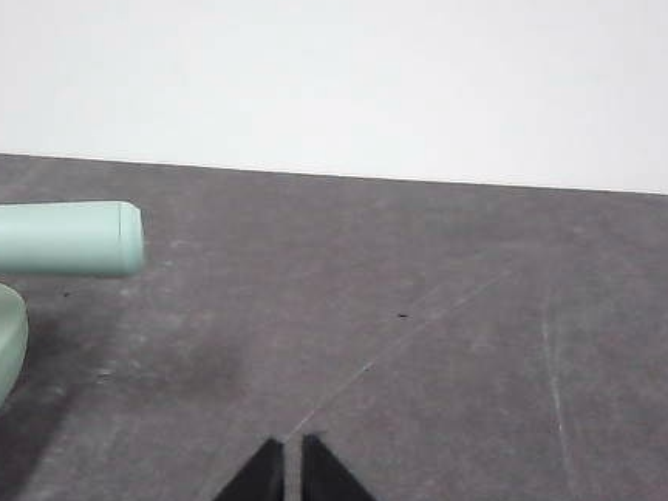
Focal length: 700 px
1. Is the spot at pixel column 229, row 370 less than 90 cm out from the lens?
Yes
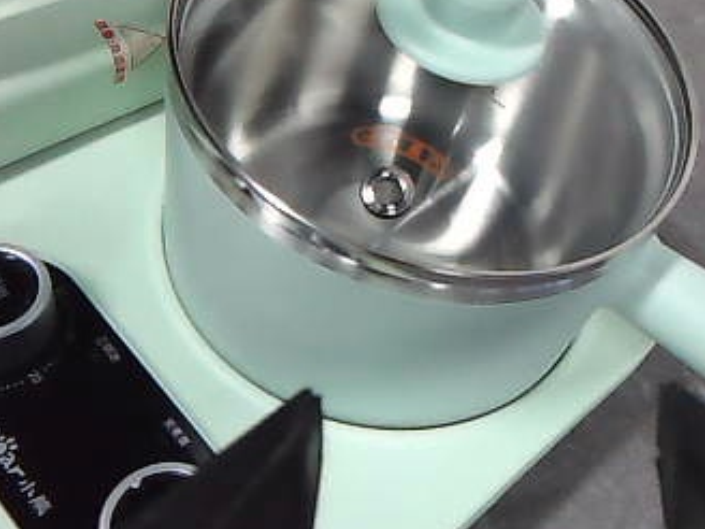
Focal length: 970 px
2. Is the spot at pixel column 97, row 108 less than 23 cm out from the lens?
No
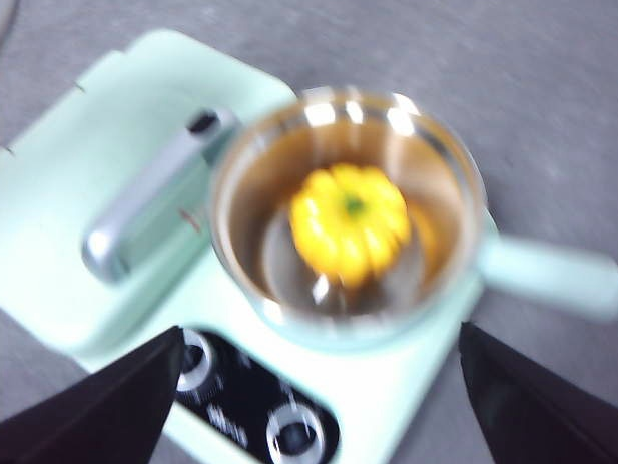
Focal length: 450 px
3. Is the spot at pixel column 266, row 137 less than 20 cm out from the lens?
No
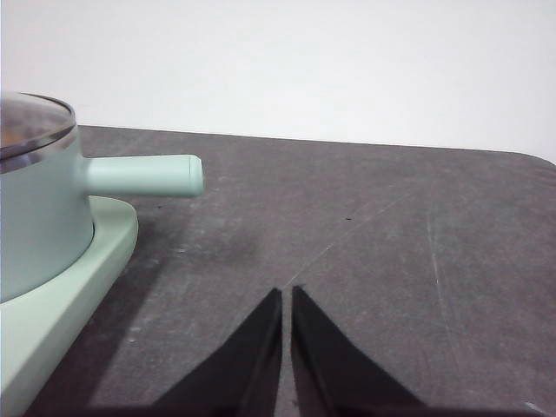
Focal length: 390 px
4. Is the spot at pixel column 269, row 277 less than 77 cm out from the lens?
Yes
